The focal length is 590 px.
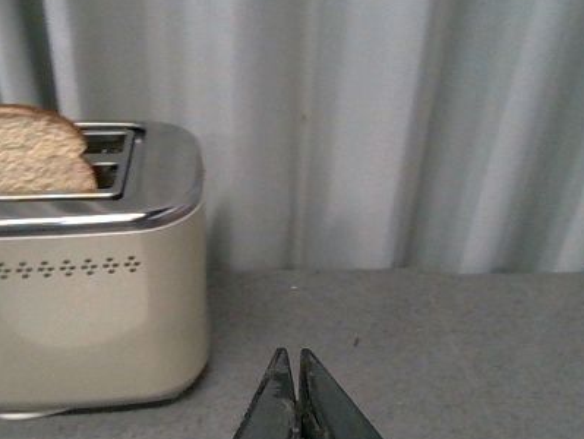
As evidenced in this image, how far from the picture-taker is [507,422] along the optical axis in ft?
1.509

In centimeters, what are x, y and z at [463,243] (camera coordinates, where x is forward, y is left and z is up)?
(63.8, -17.9, -2.6)

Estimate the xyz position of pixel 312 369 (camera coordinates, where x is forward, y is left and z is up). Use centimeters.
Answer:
(9.3, -0.3, -2.4)

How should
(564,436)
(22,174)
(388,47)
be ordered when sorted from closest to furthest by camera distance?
(22,174), (564,436), (388,47)

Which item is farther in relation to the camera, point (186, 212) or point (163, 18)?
point (163, 18)

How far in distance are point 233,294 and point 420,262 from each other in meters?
0.222

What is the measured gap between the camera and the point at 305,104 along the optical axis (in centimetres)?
57.7

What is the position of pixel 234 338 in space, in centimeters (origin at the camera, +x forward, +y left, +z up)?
(52.1, 5.2, -10.8)

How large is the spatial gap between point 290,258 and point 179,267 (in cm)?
29.9

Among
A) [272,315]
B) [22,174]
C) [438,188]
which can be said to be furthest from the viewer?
[438,188]

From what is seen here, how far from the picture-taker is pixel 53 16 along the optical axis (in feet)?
1.563

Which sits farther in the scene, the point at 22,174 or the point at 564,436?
the point at 564,436

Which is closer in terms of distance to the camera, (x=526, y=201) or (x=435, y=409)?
(x=435, y=409)

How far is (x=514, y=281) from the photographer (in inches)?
24.71

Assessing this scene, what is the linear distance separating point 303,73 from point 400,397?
0.304 meters

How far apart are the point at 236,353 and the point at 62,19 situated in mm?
322

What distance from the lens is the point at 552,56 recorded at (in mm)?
533

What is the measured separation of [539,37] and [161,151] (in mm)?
333

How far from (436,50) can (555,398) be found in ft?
1.015

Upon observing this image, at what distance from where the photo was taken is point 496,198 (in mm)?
600

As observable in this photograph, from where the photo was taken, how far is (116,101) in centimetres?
54.9

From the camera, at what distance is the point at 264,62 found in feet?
1.721

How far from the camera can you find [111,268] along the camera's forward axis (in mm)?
361
